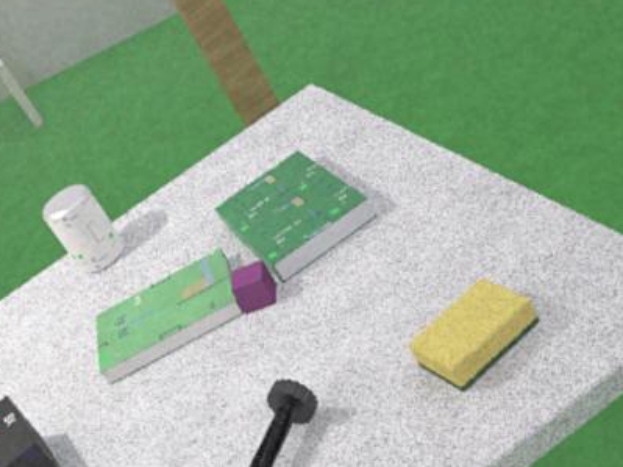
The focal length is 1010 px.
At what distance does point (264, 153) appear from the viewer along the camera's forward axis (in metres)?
1.467

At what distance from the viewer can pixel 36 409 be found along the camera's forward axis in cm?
121.3

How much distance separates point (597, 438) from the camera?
1.767m

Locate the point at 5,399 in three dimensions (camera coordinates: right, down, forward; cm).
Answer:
(-34.4, 18.7, 112.0)

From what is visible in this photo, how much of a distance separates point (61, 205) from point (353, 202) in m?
0.428

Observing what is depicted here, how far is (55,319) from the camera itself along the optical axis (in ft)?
4.475

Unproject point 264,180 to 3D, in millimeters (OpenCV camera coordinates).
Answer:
(-63, -71, 1343)

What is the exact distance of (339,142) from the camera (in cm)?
139.3

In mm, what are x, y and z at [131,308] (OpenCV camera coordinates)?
(-225, 94, 1254)

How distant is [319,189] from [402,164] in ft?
0.357

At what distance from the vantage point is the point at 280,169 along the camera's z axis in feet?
4.420

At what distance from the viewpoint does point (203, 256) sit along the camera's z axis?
1.274m

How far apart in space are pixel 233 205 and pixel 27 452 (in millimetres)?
441

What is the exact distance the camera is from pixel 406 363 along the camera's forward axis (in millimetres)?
996

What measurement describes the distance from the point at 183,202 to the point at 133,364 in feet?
1.139

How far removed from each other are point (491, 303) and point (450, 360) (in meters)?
0.072

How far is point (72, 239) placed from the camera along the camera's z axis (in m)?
1.377
